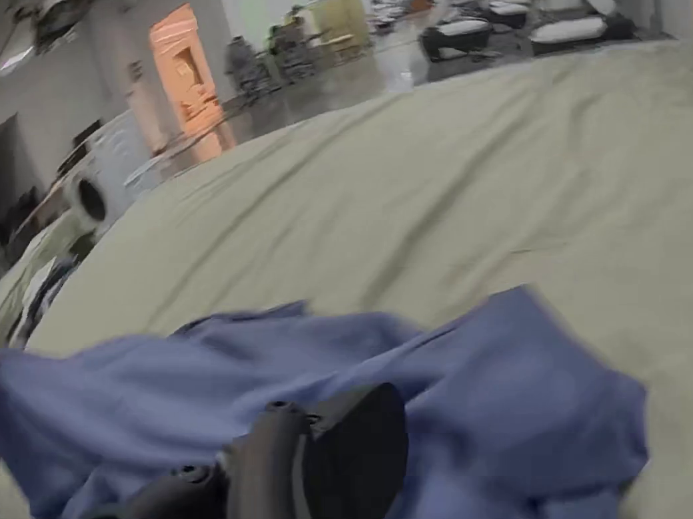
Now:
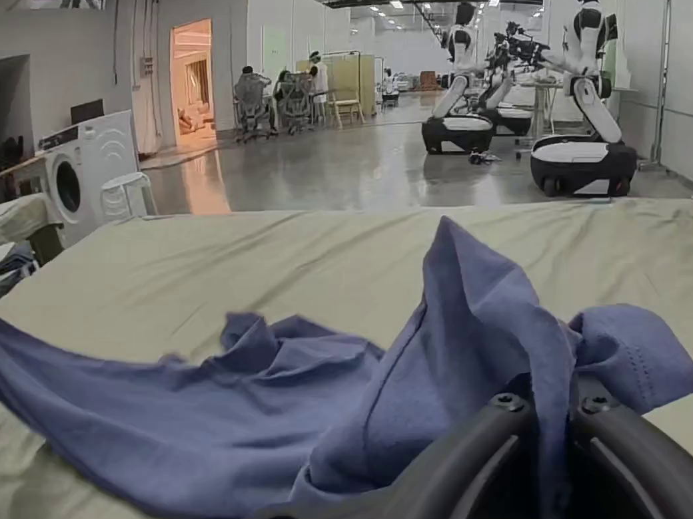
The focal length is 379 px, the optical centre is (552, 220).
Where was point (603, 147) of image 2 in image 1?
[599, 21]
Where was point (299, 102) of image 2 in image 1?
[294, 52]
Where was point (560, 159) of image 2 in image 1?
[558, 38]
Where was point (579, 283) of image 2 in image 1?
[560, 104]
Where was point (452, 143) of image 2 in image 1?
[452, 48]
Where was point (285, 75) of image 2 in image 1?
[276, 30]
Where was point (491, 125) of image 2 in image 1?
[487, 24]
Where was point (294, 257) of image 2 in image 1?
[309, 144]
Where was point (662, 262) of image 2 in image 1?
[639, 80]
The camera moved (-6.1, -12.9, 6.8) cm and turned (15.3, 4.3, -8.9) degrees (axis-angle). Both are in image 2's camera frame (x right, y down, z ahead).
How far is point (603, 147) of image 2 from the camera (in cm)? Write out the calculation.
In image 1: (599, 21)
Lens distortion: too large to triangulate
Estimated depth ≈ 253.2 cm
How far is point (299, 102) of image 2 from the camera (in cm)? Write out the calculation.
In image 1: (294, 52)
Lens distortion: too large to triangulate
Estimated depth ≈ 526.0 cm
